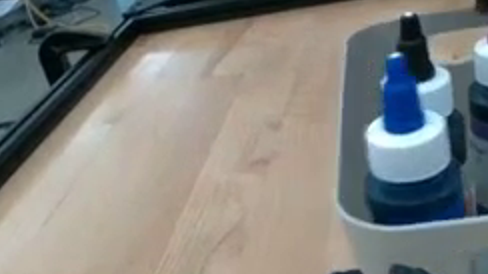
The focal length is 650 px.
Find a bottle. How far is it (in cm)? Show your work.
Position in the image: (413, 173)
Opposite edges: (367, 140), (447, 140)
Size in the image = 447 - 367 = 80 px
True size ≈ 2.6 cm
Depth = focal length × true size / size in the image = 650 × 2.6 / 80 = 21.1 cm
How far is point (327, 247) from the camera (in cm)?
33.5
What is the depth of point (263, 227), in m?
0.36
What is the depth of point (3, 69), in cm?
348.8
